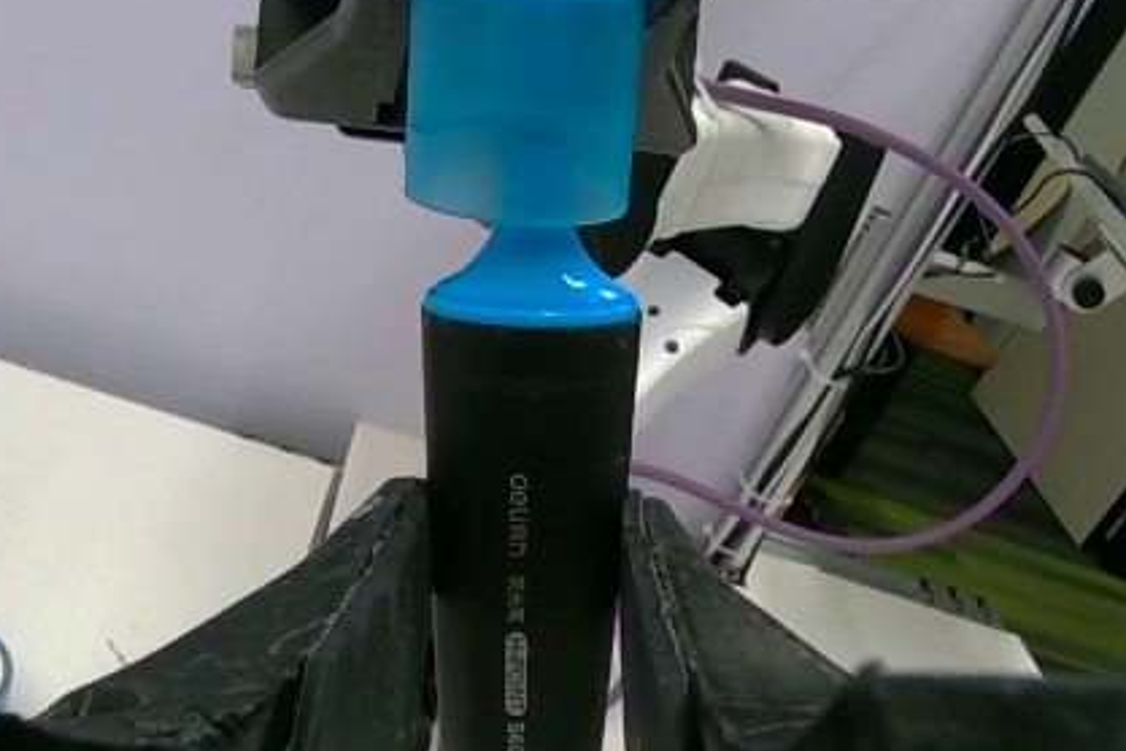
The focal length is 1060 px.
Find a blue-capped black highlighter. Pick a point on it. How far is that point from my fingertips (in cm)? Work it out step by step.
Where the fingertips would meet: pixel (523, 520), depth ≈ 14.9 cm
Blue-capped black highlighter: pixel (527, 14), depth ≈ 11.1 cm
Forward = object depth - fingertip depth = 11.1 - 14.9 = -3.8 cm
Right of the fingertips ≈ 0.2 cm
Down from the fingertips ≈ -5.7 cm
Straight-line distance = sqrt(forward^2 + right^2 + down^2) = sqrt((-3.8)^2 + 0.2^2 + (-5.7)^2) = 6.9 cm
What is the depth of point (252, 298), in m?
0.747
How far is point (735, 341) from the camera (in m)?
0.552
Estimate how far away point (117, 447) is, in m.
0.691
